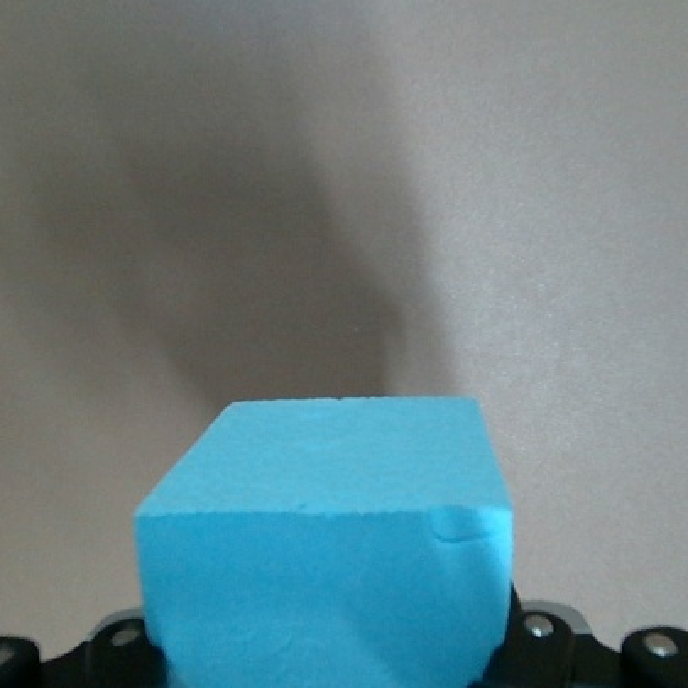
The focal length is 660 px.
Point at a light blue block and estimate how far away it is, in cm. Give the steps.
Pixel: (327, 541)
Edge pixels: (139, 562), (511, 562)
Size in the image = 511 - 139 = 372 px
True size ≈ 5.9 cm
Distance = focal length · true size / size in the image = 660 · 5.9 / 372 = 10.5 cm
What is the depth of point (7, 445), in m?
0.236
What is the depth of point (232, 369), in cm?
23.2
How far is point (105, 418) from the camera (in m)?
0.235
